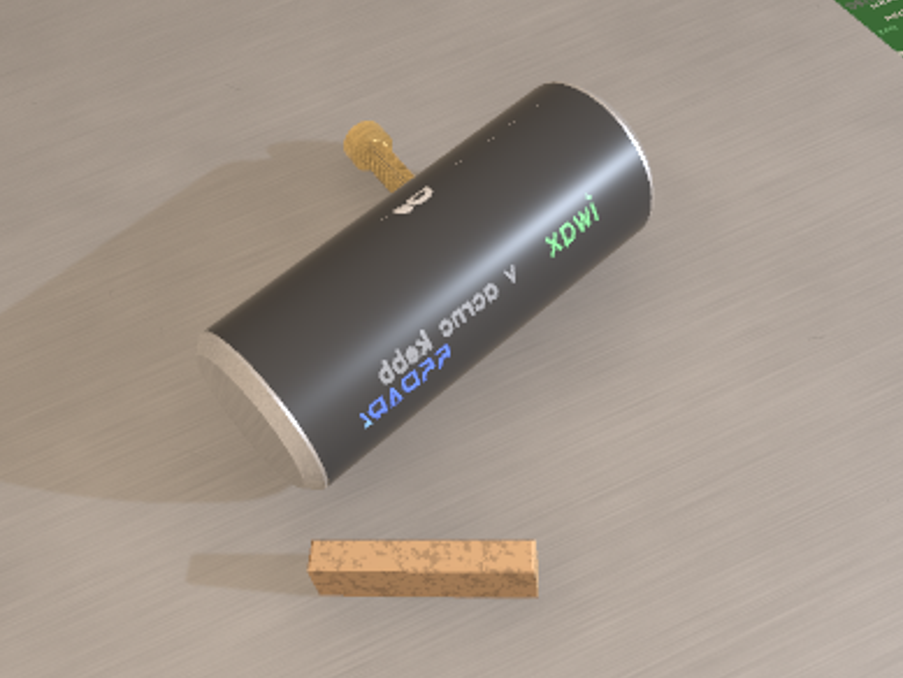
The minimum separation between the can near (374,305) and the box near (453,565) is 0.6 inches.
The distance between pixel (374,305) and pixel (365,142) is 4.4 inches.
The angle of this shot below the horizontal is 51 degrees.
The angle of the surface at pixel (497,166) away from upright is 84 degrees.
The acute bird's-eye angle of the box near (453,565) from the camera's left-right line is 3 degrees.
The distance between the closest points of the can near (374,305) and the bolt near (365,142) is 0.7 inches.
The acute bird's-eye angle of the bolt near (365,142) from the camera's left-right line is 59 degrees.
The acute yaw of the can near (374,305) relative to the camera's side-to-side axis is 43 degrees.
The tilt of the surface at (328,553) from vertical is 88 degrees.
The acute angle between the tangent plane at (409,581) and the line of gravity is 1 degree.
